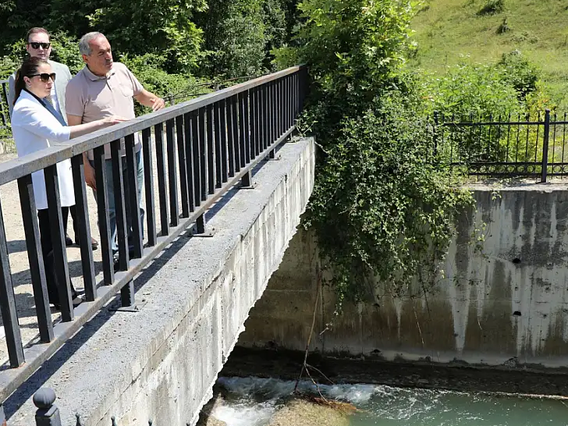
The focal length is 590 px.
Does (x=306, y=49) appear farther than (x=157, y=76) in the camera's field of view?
No

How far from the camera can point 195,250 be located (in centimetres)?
412

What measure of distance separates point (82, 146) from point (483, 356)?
9.23 m

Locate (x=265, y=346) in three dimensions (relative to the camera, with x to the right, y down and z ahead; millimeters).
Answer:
(-344, 2443, 10894)

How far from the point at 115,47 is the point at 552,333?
13796 millimetres

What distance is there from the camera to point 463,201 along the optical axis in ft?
31.3

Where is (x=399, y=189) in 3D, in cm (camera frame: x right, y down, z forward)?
(180, -38, 940)

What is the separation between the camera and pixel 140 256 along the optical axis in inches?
132

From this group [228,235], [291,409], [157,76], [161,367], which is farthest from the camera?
[157,76]

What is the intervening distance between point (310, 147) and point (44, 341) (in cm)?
661

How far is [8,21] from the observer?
19.5 m

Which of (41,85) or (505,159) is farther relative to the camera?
(505,159)

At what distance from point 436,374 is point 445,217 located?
275 cm

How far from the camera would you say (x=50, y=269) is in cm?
346

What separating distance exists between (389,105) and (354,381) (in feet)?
15.2

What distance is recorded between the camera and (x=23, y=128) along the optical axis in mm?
3230

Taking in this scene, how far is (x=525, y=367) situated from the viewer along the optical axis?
10230mm

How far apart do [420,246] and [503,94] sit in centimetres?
336

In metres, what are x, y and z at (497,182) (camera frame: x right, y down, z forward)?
(3.44, -0.50, 9.73)

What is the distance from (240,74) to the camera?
64.0ft

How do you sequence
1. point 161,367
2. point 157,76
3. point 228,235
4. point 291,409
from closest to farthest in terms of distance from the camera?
point 161,367, point 228,235, point 291,409, point 157,76

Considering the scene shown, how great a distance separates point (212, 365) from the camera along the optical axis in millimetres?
3951

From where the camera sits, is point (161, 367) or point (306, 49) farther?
point (306, 49)
